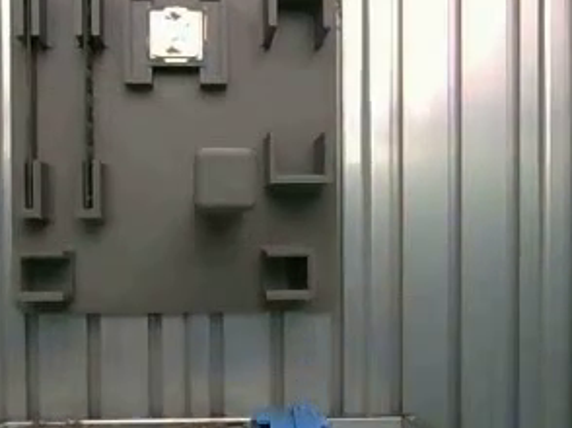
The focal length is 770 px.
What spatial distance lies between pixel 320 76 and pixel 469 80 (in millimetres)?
101

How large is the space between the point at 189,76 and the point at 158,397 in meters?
0.207

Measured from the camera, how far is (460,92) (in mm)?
524

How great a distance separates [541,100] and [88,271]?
32.0 centimetres

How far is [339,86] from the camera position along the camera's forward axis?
518 millimetres

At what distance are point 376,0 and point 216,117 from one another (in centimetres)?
13.2

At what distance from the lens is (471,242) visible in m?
0.517

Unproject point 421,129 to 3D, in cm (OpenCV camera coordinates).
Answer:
(8.9, -5.5, 52.0)

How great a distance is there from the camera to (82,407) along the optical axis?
1.588 feet

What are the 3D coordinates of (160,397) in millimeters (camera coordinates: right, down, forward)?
(-82, 120, 489)

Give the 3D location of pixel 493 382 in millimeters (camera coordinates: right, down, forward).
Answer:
(139, 113, 511)

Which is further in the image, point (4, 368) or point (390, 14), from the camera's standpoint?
point (390, 14)

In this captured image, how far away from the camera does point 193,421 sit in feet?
1.558

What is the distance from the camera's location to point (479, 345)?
1.679 ft

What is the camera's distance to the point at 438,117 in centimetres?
52.1

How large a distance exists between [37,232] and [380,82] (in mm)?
241

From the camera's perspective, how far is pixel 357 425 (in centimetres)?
48.8

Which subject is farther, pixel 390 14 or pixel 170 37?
pixel 390 14

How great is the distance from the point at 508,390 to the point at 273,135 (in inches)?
9.07

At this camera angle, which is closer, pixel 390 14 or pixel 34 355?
pixel 34 355

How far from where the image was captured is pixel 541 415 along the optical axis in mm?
512
